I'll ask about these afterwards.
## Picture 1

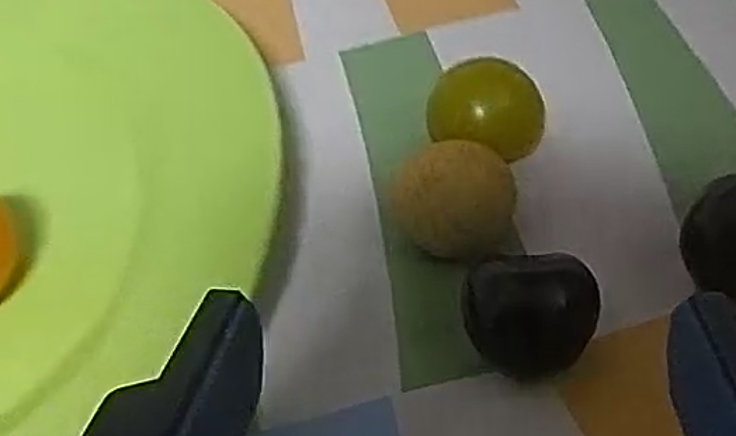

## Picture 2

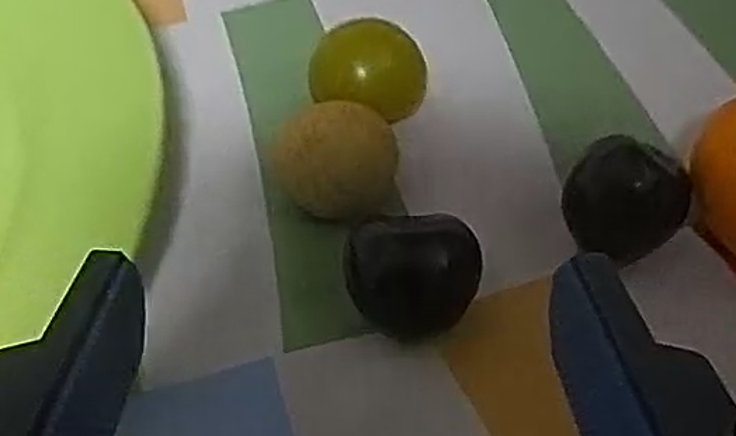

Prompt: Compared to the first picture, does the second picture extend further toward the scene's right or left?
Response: Right.

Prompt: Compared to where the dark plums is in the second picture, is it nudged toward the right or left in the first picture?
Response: Right.

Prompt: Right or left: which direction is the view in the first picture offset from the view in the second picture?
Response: Left.

